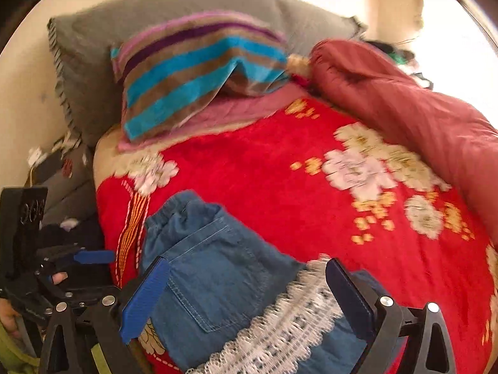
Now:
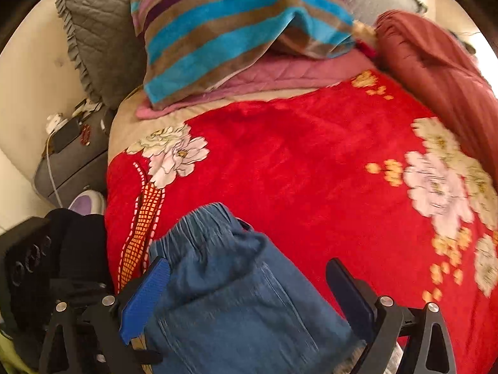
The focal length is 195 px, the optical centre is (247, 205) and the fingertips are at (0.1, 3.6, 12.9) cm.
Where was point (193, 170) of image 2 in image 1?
[168, 183]
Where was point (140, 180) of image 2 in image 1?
[128, 193]
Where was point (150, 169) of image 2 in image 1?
[136, 185]
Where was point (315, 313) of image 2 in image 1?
[264, 251]
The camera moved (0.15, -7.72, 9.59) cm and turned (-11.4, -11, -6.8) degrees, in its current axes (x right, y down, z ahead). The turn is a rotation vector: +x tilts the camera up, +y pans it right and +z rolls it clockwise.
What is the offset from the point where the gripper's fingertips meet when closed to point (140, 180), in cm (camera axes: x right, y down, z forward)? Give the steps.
Match in image 1: (128, 193)
Lens distortion: too large to triangulate
Estimated depth ≈ 25.0 cm
Right of the camera ≈ -15.6 cm
Down from the camera ≈ -3.7 cm
From the fingertips = (right, down, depth) - fingertips = (-15.6, -3.7, 25.0) - (0.1, 3.6, 12.9) = (-15.7, -7.3, 12.1) cm
Between the fingers? no
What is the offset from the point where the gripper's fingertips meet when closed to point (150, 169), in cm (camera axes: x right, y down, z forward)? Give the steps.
Match in image 1: (136, 185)
Lens distortion: too large to triangulate
Estimated depth ≈ 25.9 cm
Right of the camera ≈ -14.4 cm
Down from the camera ≈ -5.4 cm
From the fingertips = (right, down, depth) - fingertips = (-14.4, -5.4, 25.9) - (0.1, 3.6, 12.9) = (-14.5, -9.0, 13.0) cm
Between the fingers? no
